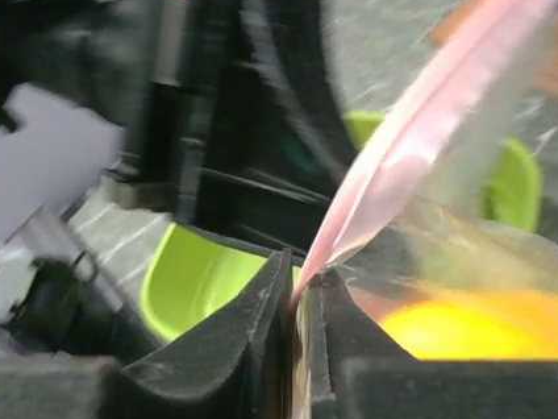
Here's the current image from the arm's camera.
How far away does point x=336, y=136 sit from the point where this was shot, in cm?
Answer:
about 19.5 cm
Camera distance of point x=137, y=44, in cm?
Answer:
about 19.1 cm
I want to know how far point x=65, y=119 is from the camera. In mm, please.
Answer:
about 849 mm
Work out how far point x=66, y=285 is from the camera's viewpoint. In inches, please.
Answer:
about 23.4 in
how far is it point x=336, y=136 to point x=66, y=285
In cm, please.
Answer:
about 47.3 cm
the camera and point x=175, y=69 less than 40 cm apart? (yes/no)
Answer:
yes
